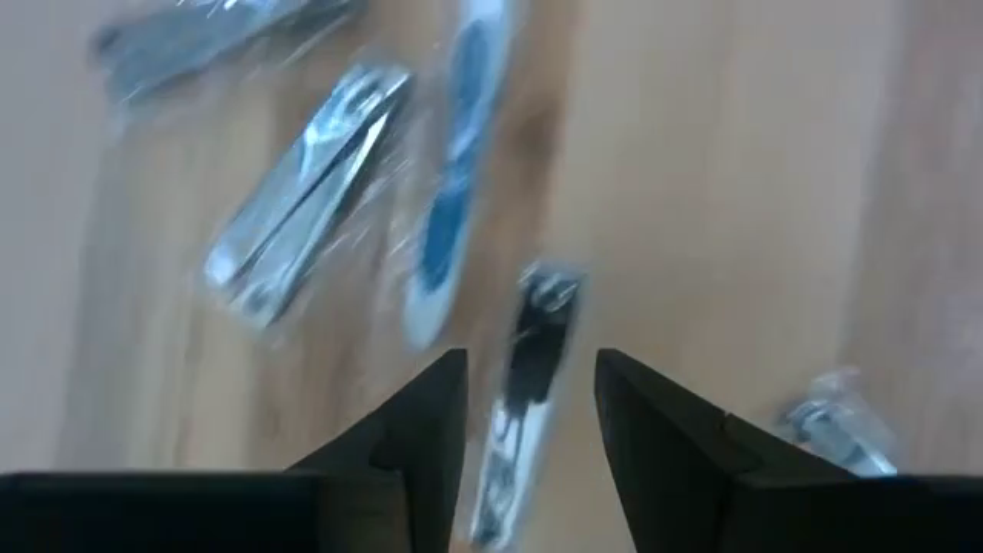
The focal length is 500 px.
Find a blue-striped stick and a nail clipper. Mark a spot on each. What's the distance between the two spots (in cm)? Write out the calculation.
Blue-striped stick: at (453, 194), depth ≈ 13.9 cm
Nail clipper: at (301, 183), depth ≈ 14.0 cm
Difference across the image ≈ 4.3 cm
Depth difference = 14.0 - 13.9 = 0.1 cm
Total distance = √(difference across the image² + depth difference²) = √(4.3² + 0.1²) = 4.3 cm
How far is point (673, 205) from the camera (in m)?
0.138
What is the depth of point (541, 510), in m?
0.140
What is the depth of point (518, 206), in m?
0.140
